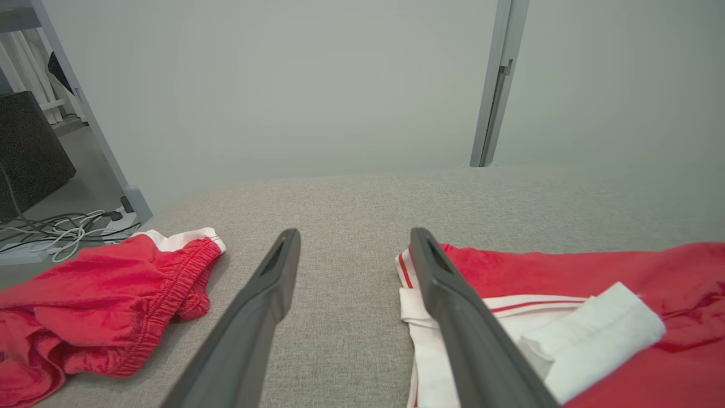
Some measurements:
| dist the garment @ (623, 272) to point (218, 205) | 18.3in |
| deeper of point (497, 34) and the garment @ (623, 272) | Point (497, 34) |
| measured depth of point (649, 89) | 25.7in |
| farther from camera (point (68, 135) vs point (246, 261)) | Point (68, 135) |
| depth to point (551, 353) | 6.0in |
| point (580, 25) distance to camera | 22.9in |
